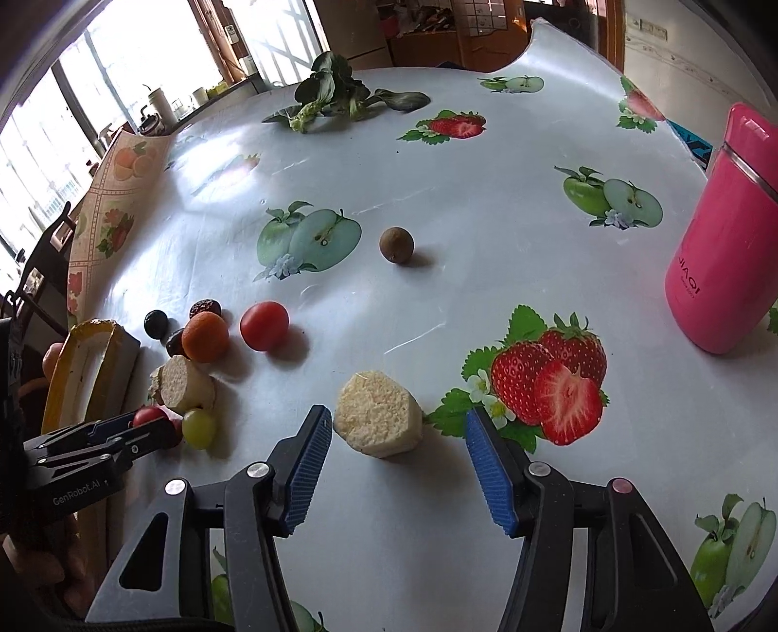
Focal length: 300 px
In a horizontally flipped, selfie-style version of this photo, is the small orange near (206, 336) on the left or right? right
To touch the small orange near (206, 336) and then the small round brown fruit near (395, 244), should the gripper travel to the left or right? right
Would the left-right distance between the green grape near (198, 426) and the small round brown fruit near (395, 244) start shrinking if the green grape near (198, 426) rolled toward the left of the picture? no
